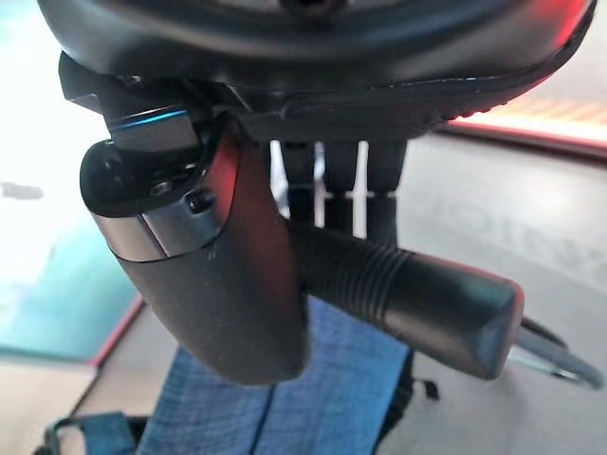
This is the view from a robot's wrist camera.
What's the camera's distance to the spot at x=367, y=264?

0.087 m

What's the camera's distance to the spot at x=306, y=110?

0.062 m

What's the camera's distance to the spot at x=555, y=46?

0.052 m

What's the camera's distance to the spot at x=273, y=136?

0.083 m

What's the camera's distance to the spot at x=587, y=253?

0.630 m

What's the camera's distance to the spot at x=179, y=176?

0.057 m

